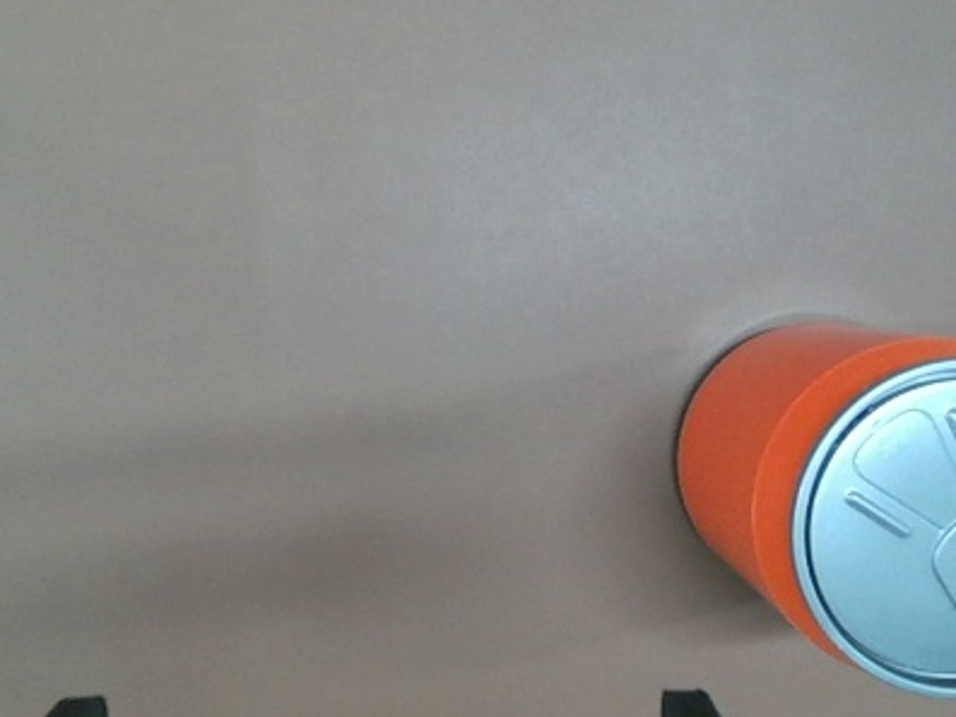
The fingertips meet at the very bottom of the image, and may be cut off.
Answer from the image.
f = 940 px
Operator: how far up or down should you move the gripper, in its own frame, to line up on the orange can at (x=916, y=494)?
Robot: down 33 mm
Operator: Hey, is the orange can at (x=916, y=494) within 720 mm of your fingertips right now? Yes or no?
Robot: yes
